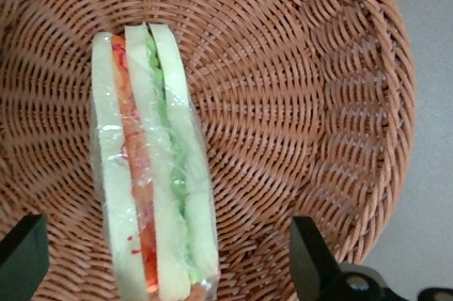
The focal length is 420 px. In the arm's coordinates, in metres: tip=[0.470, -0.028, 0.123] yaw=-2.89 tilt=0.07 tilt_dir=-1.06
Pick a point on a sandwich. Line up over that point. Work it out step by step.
Sandwich: at (152, 172)
Spot straight below the gripper: (175, 210)
Error right in the picture ~ -0.011 m
Error up in the picture ~ 0.014 m
Picture right, in the arm's axes = (cos(yaw), sin(yaw)) = (cos(-2.89), sin(-2.89)) = (-0.969, -0.249)
Picture up, in the arm's axes = (-sin(yaw), cos(yaw)) = (0.249, -0.969)
Move = error right * picture right + error up * picture up = -0.011 * (-0.969, -0.249) + 0.014 * (0.249, -0.969) = (0.014, -0.011) m
Target = tip + move = (0.470, -0.028) + (0.014, -0.011) = (0.484, -0.039) m
Distance to move = sqrt(0.014**2 + (-0.011)**2) = 0.018 m
Lined up before moving (within 0.02 m)? 0.018 < 0.02, so yes
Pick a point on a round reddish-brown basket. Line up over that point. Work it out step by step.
Round reddish-brown basket: at (307, 44)
Spot straight below the gripper: (175, 210)
Error right in the picture ~ 0.079 m
Error up in the picture ~ 0.072 m
Picture right, in the arm's axes = (cos(yaw), sin(yaw)) = (cos(-2.89), sin(-2.89)) = (-0.969, -0.249)
Picture up, in the arm's axes = (-sin(yaw), cos(yaw)) = (0.249, -0.969)
Move = error right * picture right + error up * picture up = 0.079 * (-0.969, -0.249) + 0.072 * (0.249, -0.969) = (-0.059, -0.089) m
Target = tip + move = (0.470, -0.028) + (-0.059, -0.089) = (0.411, -0.117) m
Distance to move = sqrt((-0.059)**2 + (-0.089)**2) = 0.107 m
Lined up before moving (within 0.02 m)? 0.107 >= 0.02, so no
